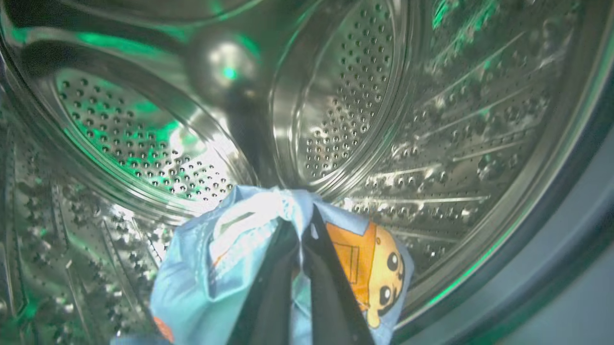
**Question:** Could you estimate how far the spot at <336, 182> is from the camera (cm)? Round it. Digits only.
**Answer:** 36

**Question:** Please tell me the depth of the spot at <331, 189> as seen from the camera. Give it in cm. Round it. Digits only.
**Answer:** 37

